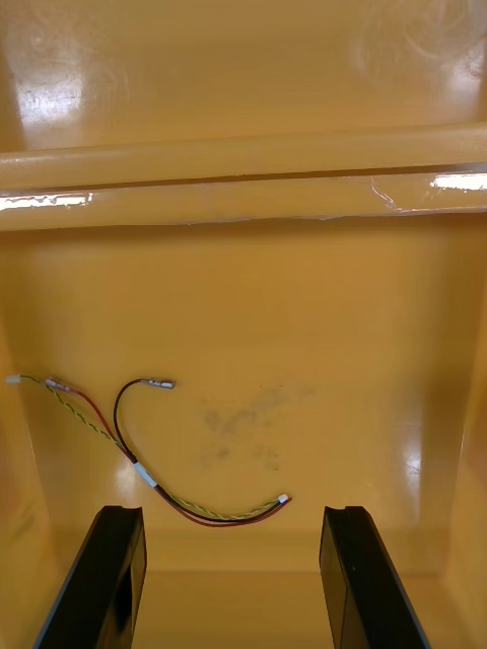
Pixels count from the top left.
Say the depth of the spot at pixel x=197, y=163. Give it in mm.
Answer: It's about 162 mm away.
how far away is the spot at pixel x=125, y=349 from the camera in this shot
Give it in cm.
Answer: The spot at pixel x=125, y=349 sits about 25.8 cm away.
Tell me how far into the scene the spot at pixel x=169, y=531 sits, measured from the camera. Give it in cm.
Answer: Depth: 30.1 cm.
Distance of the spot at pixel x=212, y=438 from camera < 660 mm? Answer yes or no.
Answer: yes
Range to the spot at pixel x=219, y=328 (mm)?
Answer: Its depth is about 251 mm.
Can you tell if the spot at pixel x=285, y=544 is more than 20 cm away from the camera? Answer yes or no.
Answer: yes
